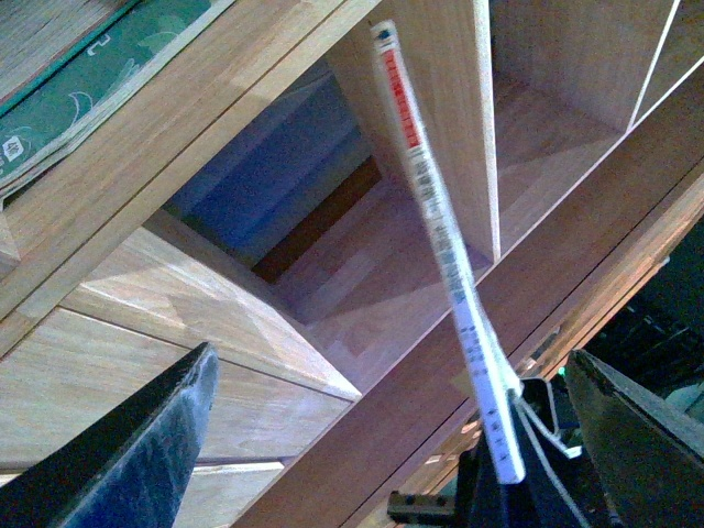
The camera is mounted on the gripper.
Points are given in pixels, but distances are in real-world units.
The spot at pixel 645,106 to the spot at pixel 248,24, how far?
It's about 73.5 cm.
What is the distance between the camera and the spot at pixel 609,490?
Roughly 8.8 cm from the viewpoint.
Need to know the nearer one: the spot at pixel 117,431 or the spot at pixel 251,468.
Closer: the spot at pixel 117,431
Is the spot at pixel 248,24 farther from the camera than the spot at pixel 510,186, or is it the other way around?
It would be the spot at pixel 510,186.
